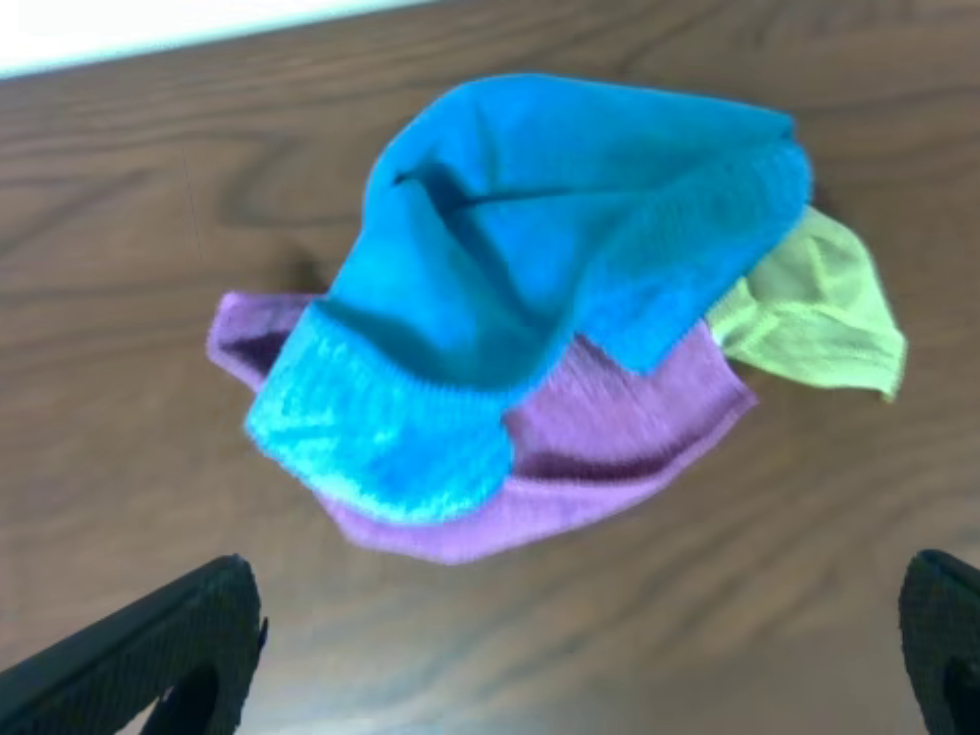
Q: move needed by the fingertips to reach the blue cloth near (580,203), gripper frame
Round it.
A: right 0.00 m, then up 0.02 m, then forward 0.19 m
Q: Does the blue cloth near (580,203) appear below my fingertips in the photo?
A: no
